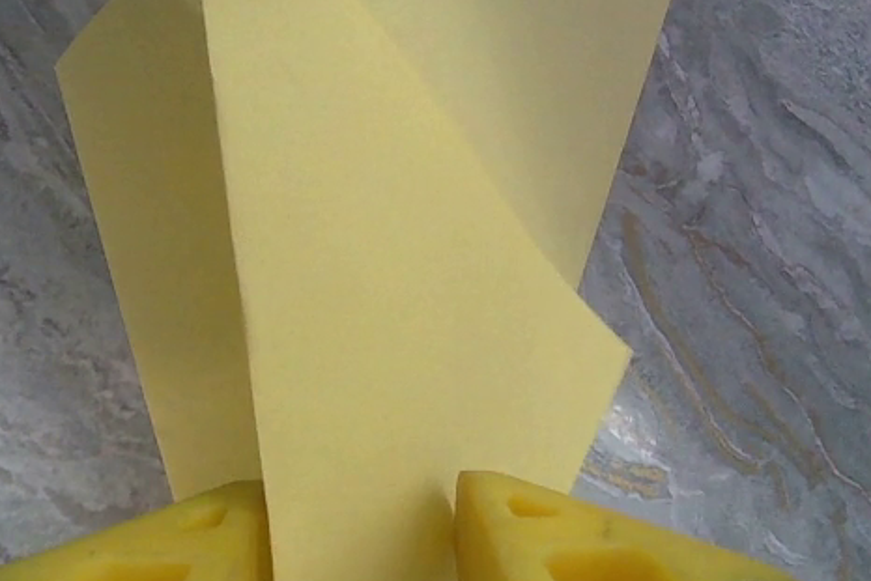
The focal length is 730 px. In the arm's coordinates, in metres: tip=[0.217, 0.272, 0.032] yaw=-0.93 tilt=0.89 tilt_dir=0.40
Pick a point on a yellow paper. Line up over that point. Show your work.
Yellow paper: at (137, 85)
Going straight down, the gripper lands at: (369, 512)
Error right in the image ≈ -0.036 m
Error up in the image ≈ 0.069 m
Image right, in the arm's axes = (cos(yaw), sin(yaw)) = (cos(-0.93), sin(-0.93)) = (0.598, -0.802)
Image up, in the arm's axes = (-sin(yaw), cos(yaw)) = (0.802, 0.598)
Move = error right · image right + error up · image up = -0.036 · (0.598, -0.802) + 0.069 · (0.802, 0.598) = (0.034, 0.070) m
Target = tip + move = (0.217, 0.272) + (0.034, 0.070) = (0.251, 0.342) m
Length of the move = √(0.034² + 0.070²) = 0.078 m
Lined up before the move (within 0.02 m)? 0.078 ≥ 0.02, so no
